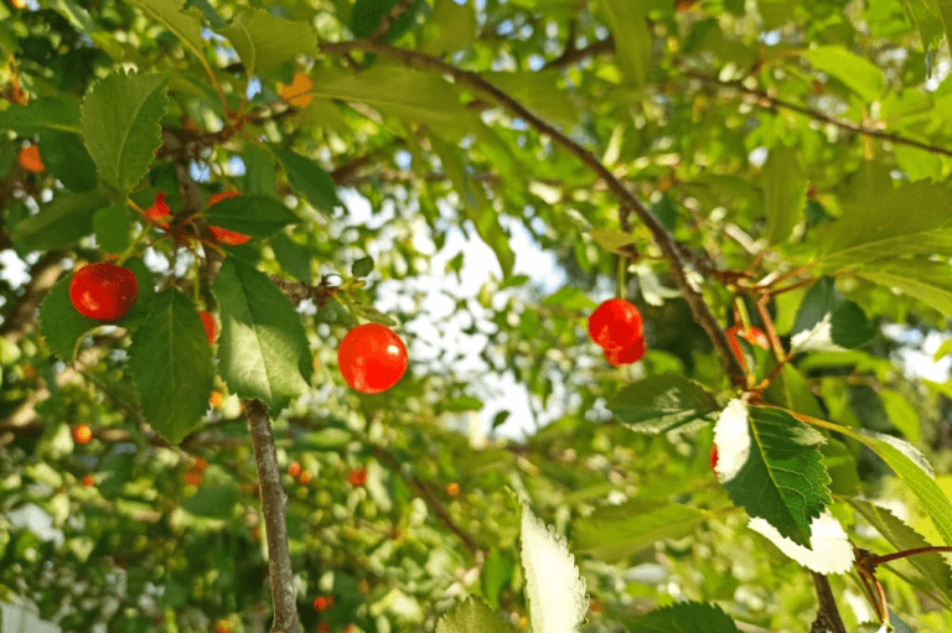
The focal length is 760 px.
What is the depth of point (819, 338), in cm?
19.9
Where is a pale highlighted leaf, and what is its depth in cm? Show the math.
Pixel: (260, 337)
Edges: (232, 258), (284, 408)
Apparent size = √((284 − 232)² + (408 − 258)²) = 159 px
Real size ≈ 3.2 cm
Distance = focal length × real size / apparent size = 760 × 3.2 / 159 = 15.3 cm
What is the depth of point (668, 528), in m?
0.18
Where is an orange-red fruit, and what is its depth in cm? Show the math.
Pixel: (103, 291)
Edges: (70, 291), (138, 290)
Apparent size = √((138 − 70)² + (291 − 290)²) = 68 px
Real size ≈ 1.4 cm
Distance = focal length × real size / apparent size = 760 × 1.4 / 68 = 15.6 cm
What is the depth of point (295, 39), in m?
0.17
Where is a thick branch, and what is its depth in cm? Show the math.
Pixel: (594, 166)
Edges: (363, 40), (743, 371)
Apparent size = √((743 − 363)² + (371 − 40)²) = 504 px
Real size ≈ 12.9 cm
Distance = focal length × real size / apparent size = 760 × 12.9 / 504 = 19.5 cm
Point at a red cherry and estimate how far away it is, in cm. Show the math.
Pixel: (372, 358)
Edges: (368, 323), (374, 393)
Apparent size = √((374 − 368)² + (393 − 323)²) = 70 px
Real size ≈ 1.7 cm
Distance = focal length × real size / apparent size = 760 × 1.7 / 70 = 18.5 cm
